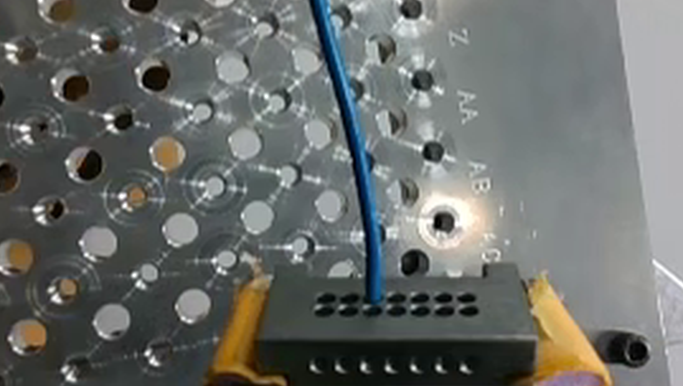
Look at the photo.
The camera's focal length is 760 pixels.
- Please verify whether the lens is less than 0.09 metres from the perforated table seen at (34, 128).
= No
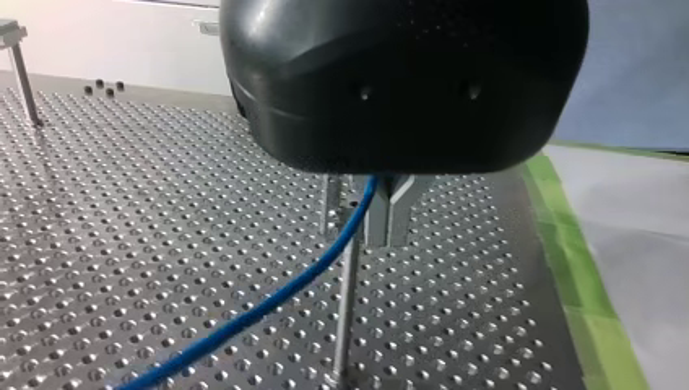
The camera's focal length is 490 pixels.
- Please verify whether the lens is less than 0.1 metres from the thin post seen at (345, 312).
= No
